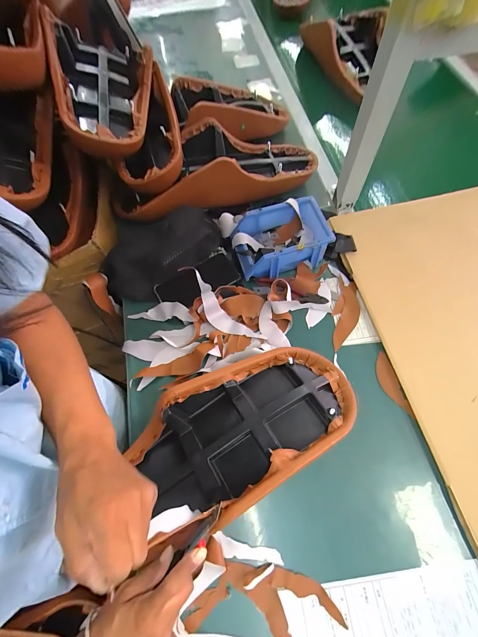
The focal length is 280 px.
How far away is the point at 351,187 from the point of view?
0.633 meters

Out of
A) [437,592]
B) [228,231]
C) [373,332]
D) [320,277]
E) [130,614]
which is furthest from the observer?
[228,231]

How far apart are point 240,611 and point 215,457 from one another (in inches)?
8.33

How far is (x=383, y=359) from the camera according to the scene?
50.7 cm

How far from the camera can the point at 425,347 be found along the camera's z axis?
51.3 centimetres

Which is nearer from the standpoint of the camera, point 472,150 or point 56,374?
point 56,374

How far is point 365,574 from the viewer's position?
14.32 inches

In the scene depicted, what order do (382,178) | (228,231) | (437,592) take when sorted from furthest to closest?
(382,178) → (228,231) → (437,592)

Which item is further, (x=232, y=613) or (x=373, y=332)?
(x=373, y=332)

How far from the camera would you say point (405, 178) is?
1.694 meters

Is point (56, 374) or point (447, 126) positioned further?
point (447, 126)

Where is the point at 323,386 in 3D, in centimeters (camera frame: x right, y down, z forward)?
(14.1, 11.5, 44.8)

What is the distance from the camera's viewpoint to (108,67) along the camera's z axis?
2.136 ft

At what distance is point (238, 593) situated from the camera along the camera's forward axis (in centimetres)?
36.3

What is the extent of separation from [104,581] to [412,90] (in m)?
1.832

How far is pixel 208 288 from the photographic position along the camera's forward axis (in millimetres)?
569

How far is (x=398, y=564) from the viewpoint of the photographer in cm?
36.5

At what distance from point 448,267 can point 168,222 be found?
23.27 inches

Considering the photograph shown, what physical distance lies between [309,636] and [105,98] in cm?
91.5

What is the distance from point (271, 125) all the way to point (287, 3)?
40.42 inches

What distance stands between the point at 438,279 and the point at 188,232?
0.517 m

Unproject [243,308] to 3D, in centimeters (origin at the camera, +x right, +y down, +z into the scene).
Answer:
(0.9, -1.5, 54.7)

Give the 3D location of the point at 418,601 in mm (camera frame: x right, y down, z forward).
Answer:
(247, 390, 345)
